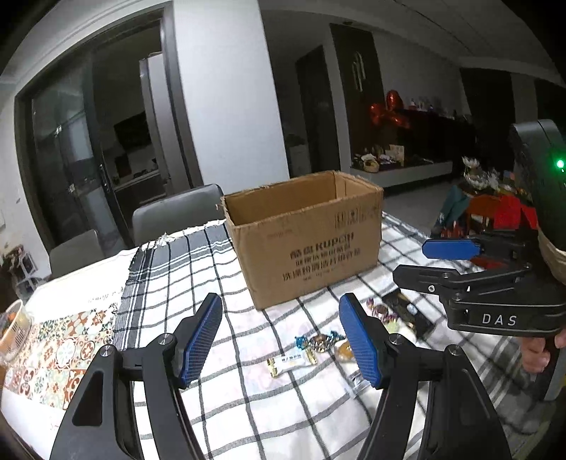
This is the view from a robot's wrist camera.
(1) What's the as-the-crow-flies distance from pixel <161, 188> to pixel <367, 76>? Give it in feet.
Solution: 10.7
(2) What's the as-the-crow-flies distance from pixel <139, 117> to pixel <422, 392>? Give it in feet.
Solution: 12.9
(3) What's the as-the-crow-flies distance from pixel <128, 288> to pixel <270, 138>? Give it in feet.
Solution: 4.1
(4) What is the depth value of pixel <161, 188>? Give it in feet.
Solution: 9.5
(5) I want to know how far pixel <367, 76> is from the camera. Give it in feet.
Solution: 6.4
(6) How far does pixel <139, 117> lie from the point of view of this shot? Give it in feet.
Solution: 8.1
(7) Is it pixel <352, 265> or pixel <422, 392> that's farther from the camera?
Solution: pixel <352, 265>
